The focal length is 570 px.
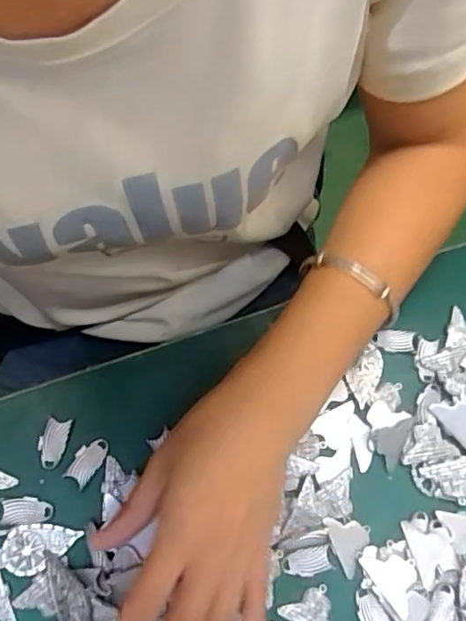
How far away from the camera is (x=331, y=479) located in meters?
0.356

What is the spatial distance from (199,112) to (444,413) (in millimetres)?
251

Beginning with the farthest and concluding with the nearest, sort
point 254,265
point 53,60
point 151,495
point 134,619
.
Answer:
point 254,265 → point 151,495 → point 134,619 → point 53,60

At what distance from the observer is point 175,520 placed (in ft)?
0.871

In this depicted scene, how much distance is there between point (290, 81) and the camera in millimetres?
242

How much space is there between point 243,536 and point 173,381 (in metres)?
0.115

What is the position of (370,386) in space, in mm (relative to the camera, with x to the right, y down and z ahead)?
(89, 49, 373)

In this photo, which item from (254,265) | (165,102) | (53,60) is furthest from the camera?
(254,265)

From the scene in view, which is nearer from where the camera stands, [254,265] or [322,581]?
[322,581]

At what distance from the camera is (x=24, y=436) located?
0.349 m

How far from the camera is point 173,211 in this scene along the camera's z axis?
26.3cm

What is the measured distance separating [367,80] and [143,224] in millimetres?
149

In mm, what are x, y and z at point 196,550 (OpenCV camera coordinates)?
(-17, 111, 267)

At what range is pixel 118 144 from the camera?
23.4 cm

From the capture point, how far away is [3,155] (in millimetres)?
224

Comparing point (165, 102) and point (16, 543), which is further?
point (16, 543)

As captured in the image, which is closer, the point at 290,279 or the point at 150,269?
the point at 150,269

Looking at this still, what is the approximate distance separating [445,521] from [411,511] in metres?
0.021

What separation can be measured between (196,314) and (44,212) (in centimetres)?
21.7

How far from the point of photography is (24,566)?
32.5 cm

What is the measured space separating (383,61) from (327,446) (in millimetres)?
228

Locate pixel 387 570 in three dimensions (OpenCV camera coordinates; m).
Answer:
(0.090, 0.152, 0.340)

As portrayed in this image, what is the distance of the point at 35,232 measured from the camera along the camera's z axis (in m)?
0.252
